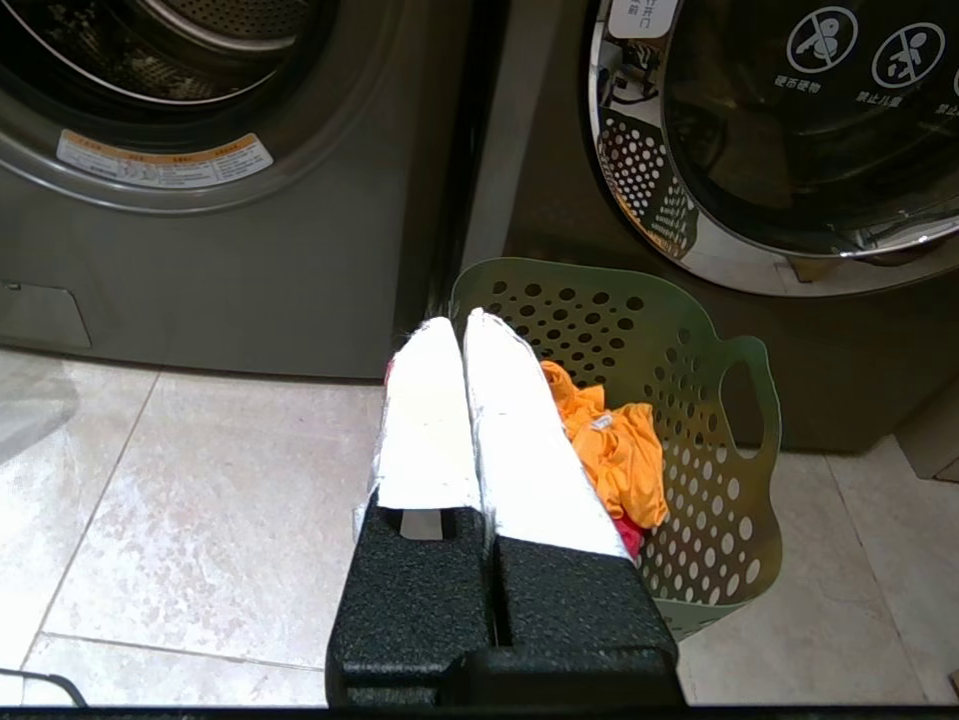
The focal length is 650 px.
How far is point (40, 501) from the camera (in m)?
0.80
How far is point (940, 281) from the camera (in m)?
0.71
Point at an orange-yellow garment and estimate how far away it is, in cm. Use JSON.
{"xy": [615, 443], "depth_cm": 71.3}
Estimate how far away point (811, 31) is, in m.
0.55
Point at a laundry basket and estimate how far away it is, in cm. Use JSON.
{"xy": [615, 323], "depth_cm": 76.4}
